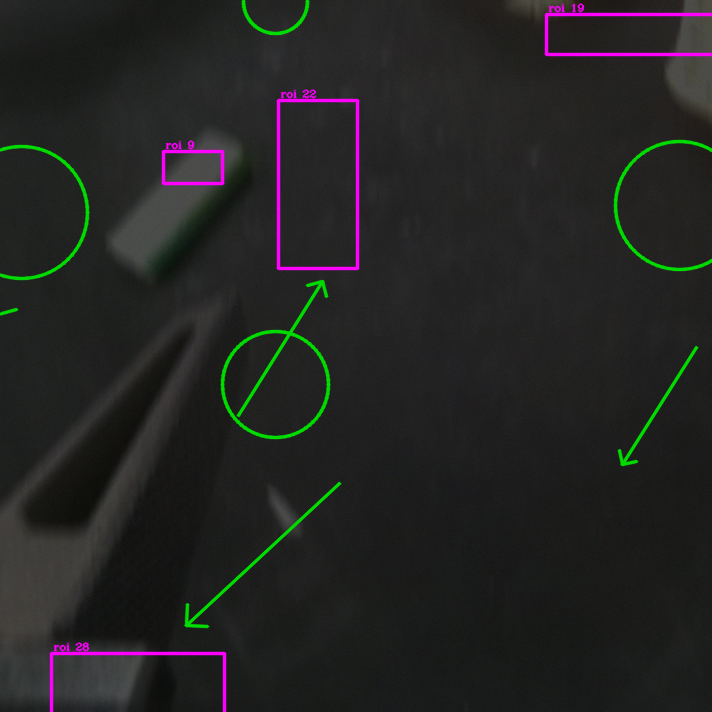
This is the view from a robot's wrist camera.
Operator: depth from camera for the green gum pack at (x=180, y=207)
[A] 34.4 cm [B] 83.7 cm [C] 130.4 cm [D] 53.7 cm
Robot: A
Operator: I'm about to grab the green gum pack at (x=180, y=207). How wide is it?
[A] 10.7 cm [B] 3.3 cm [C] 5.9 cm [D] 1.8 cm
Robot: B
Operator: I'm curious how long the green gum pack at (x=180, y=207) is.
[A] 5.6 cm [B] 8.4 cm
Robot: B
